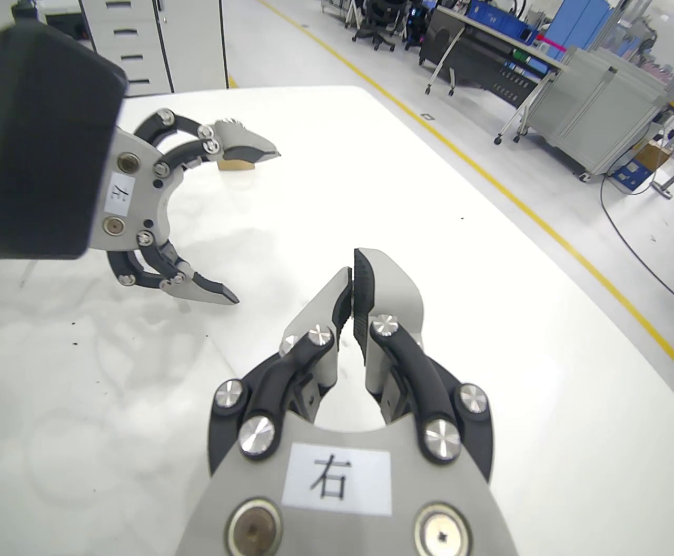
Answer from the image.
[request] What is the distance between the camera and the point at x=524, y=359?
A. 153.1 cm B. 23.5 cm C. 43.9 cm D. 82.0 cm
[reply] B. 23.5 cm
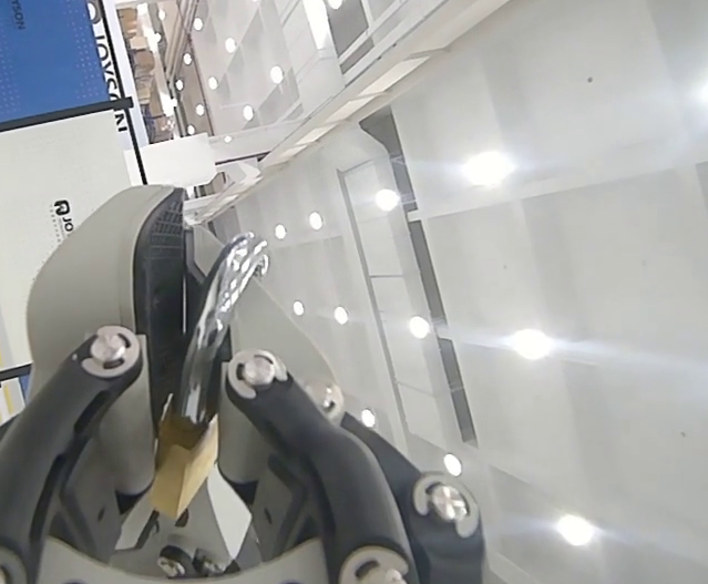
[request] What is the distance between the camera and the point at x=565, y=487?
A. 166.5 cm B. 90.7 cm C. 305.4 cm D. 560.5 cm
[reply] D. 560.5 cm
